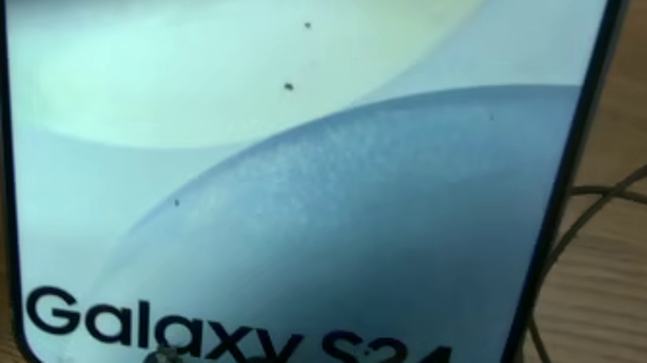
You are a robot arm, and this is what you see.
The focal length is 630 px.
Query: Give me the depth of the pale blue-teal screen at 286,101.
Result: 7.6 cm
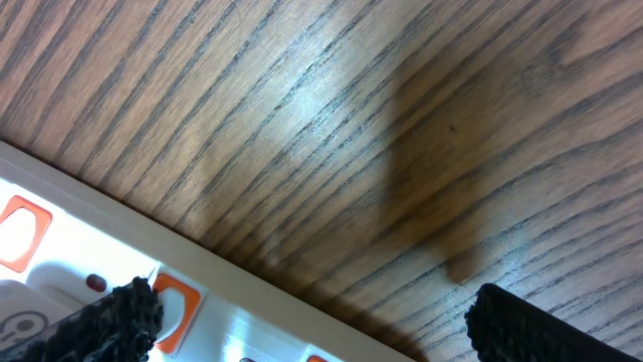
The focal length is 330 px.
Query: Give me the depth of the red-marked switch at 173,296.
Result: 10.0 cm
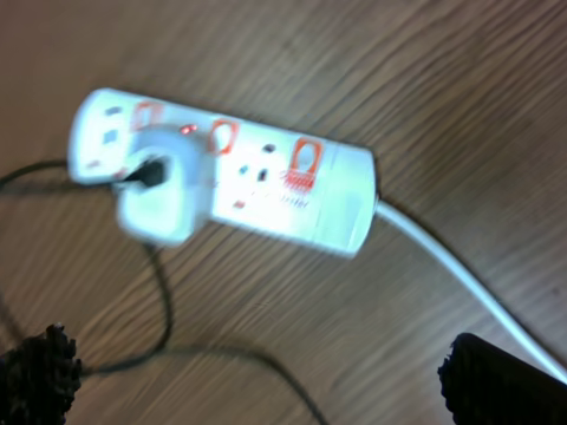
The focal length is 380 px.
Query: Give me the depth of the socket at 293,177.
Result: 23.6 cm
